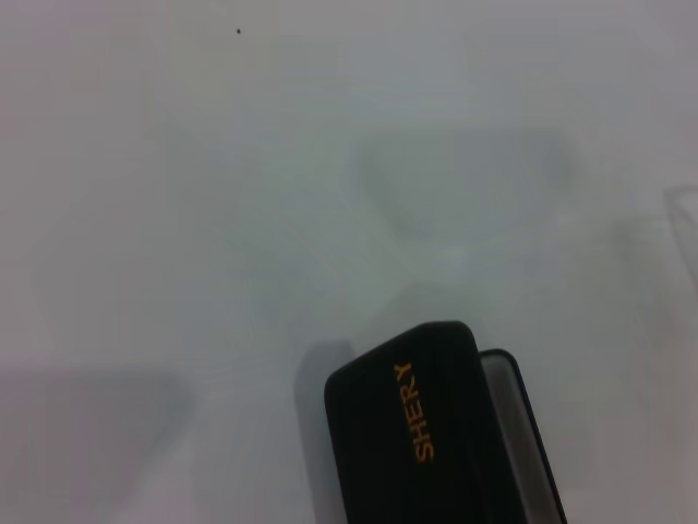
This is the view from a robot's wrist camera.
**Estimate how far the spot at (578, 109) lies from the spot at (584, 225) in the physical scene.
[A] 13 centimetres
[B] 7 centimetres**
B

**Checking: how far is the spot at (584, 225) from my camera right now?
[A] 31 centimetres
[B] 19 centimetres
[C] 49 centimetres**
A

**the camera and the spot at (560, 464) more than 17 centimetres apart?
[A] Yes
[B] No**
A

